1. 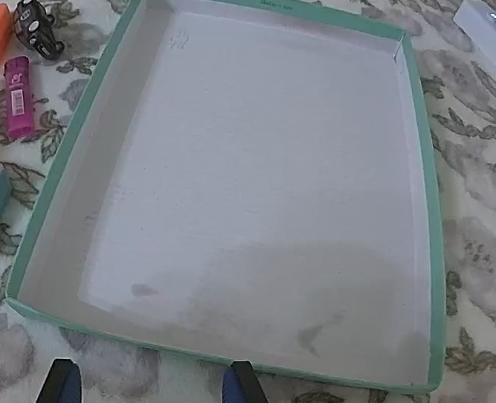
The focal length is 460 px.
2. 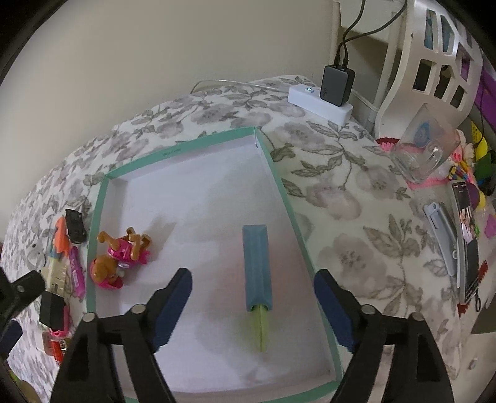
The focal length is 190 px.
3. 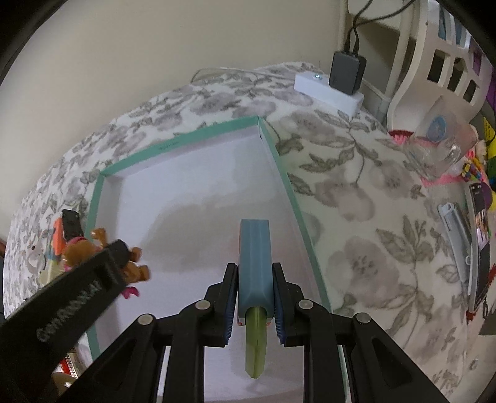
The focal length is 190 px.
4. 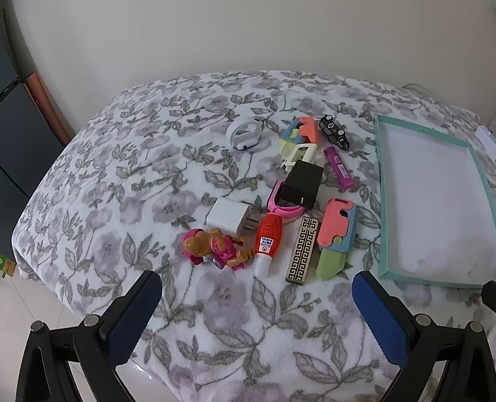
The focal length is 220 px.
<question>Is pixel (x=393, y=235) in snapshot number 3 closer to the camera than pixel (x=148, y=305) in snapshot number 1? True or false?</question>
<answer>true</answer>
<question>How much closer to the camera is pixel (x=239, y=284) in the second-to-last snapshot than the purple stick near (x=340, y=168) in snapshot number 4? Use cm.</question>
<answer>21 cm</answer>
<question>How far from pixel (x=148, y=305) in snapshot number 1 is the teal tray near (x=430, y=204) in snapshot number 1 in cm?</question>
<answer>about 19 cm</answer>
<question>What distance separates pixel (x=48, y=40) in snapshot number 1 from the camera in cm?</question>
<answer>about 32 cm</answer>
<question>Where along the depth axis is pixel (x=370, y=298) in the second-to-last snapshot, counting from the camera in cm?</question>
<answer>about 14 cm</answer>
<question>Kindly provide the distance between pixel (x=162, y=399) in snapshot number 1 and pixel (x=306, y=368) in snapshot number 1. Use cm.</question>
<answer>about 8 cm</answer>
